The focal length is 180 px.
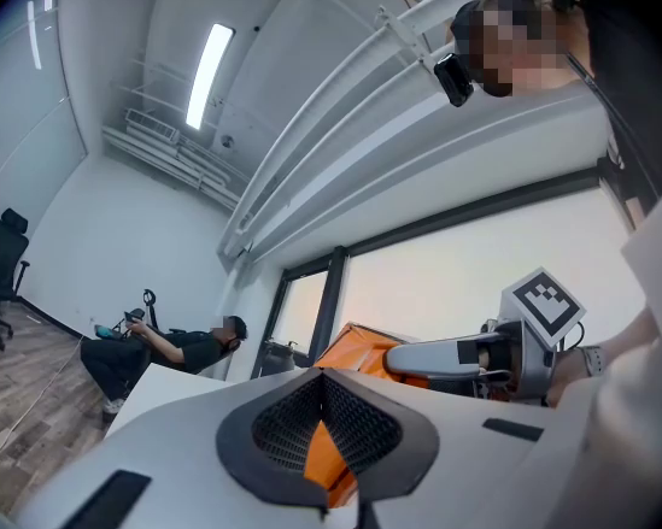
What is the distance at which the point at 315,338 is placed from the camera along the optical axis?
1.181m

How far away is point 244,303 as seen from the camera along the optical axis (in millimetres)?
1976

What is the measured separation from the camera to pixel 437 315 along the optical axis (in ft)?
2.602

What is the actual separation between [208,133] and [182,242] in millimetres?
1703

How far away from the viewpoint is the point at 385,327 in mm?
968

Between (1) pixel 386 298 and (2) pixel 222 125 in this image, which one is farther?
(2) pixel 222 125

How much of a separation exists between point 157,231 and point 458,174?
132.29 inches

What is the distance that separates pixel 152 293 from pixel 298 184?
204.9 cm

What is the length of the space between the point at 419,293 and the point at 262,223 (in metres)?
1.476

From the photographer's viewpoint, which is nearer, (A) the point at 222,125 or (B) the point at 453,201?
(B) the point at 453,201

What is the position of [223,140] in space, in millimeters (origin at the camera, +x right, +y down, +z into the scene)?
(-1283, -1551, 1802)

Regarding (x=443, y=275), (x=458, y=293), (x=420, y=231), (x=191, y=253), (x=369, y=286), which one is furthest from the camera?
(x=191, y=253)

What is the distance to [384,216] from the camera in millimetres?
1059

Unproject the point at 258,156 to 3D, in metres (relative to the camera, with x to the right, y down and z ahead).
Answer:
(-1.034, -1.609, 2.358)

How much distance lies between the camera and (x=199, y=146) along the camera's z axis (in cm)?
210.3

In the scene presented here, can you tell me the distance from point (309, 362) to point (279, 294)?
1050 mm

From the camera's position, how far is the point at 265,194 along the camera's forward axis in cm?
276.5

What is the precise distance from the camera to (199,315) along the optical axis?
225.7 centimetres

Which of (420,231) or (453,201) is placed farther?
(420,231)

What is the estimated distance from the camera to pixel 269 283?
1986mm

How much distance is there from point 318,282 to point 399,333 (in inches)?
34.66

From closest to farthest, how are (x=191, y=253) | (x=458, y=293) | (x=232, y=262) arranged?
(x=458, y=293), (x=191, y=253), (x=232, y=262)

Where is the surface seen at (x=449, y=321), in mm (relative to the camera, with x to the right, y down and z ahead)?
(546, 252, 737)
